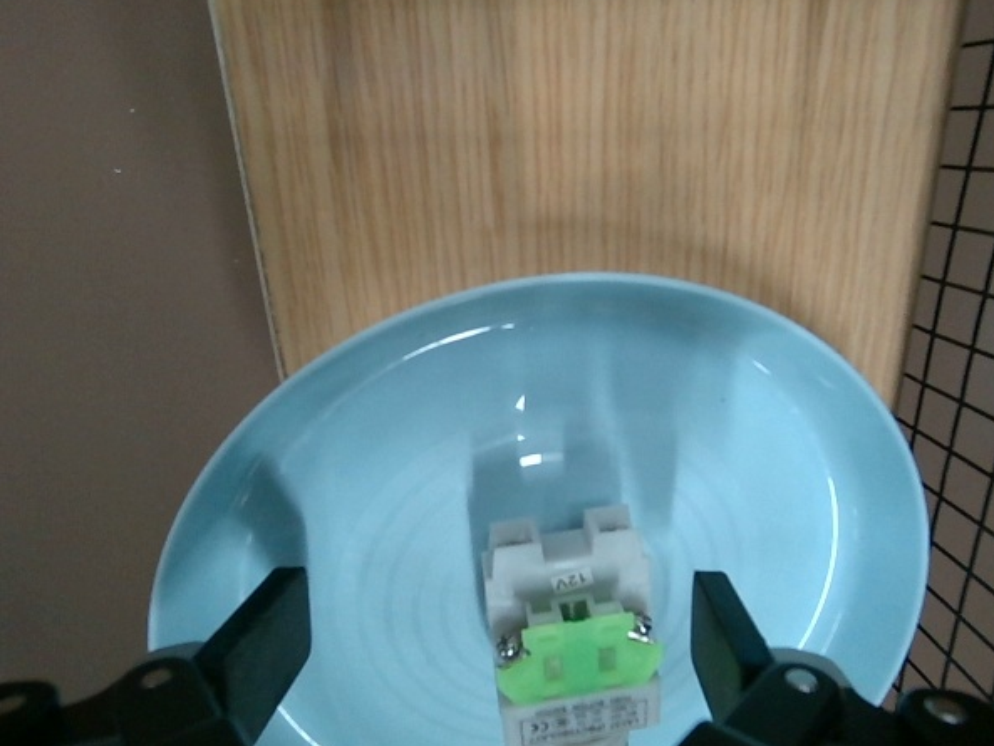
<question>What do the fingertips have to move, sideways, up/down and forward/back, to reach the plate near <336, 473> in cm?</question>
<answer>Move the gripper 3.4 cm to the left, 4.0 cm up and 2.1 cm back.</answer>
<question>The red button near <565, 649> left of the gripper? (yes/no)</question>
<answer>no</answer>
